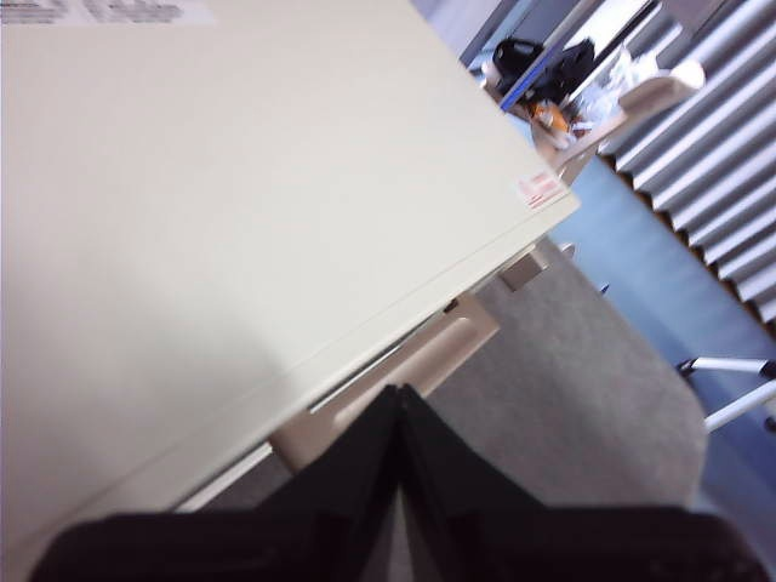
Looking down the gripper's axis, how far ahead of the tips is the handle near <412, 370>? I'd say 10.2 cm.
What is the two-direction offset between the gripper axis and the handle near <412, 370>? Go 0.6 cm right and 4.2 cm down.
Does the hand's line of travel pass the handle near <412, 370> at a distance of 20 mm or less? no
